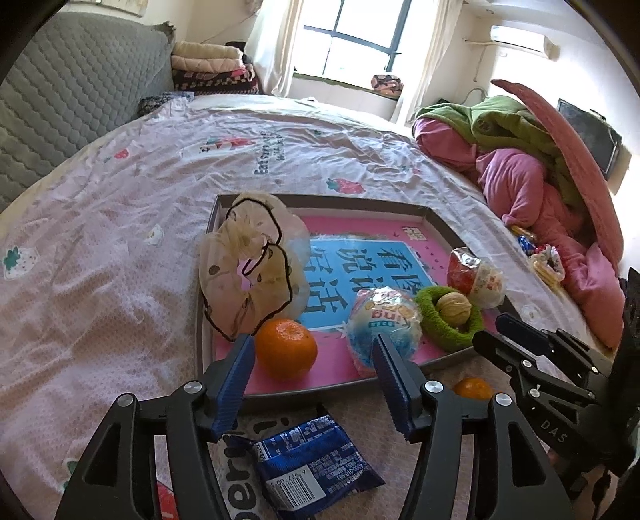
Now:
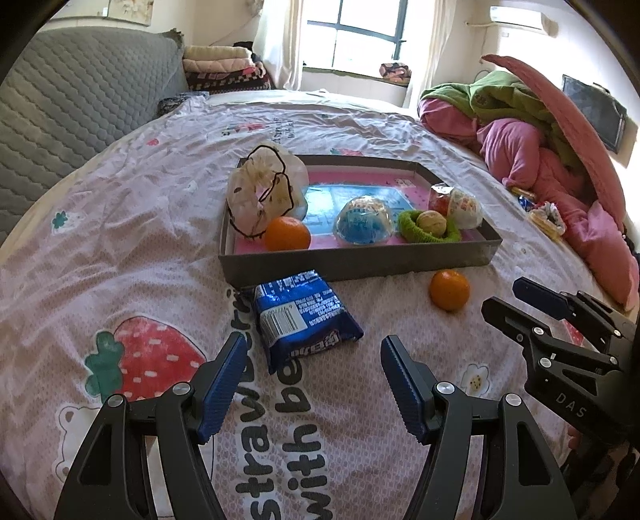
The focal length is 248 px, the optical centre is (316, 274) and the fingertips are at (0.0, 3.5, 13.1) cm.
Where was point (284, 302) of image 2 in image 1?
[295, 467]
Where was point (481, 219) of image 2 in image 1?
[503, 296]
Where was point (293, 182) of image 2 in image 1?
[291, 257]
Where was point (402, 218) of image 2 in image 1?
[424, 305]
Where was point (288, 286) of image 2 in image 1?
[297, 442]
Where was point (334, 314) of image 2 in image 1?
[356, 476]
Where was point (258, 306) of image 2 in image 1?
[261, 471]
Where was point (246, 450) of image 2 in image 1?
out of view
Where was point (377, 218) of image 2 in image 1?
[408, 334]
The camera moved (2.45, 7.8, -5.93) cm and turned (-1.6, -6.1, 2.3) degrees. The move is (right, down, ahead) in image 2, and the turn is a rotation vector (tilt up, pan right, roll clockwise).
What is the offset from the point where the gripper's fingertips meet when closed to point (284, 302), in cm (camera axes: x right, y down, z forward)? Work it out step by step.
In image 1: (295, 467)
Lens distortion: too large to triangulate
Depth ≈ 16.1 cm
Right of the camera = (x - centre x) * depth / focal length = (284 - 316) * 16.1 / 248 = -2.1 cm
Down from the camera = (y - centre y) * depth / focal length = (302 - 274) * 16.1 / 248 = 1.8 cm
Offset = (right, down, depth) - fingertips = (-2.1, 1.8, 16.1) - (0.0, 3.5, 13.1) = (-2.1, -1.7, 3.0) cm
Between the fingers? no
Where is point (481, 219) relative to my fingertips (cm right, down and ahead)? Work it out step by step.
In image 1: (503, 296)
Lens distortion: too large to triangulate
Depth ≈ 24.9 cm
Right of the camera ≈ 20.2 cm
Down from the camera ≈ -6.8 cm
Offset = (right, down, depth) - fingertips = (20.2, -6.8, 24.9) - (0.0, 3.5, 13.1) = (20.2, -10.3, 11.8) cm
Between the fingers? no
